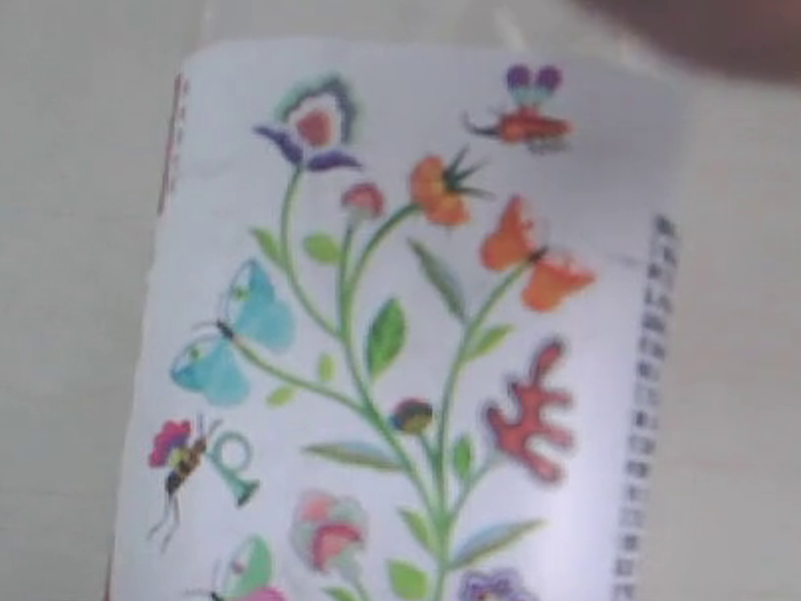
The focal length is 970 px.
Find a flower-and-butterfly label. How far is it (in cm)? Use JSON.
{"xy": [397, 467], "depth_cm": 9.0}
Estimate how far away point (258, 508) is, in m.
0.09
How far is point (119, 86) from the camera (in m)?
0.17
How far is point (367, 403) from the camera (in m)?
0.09
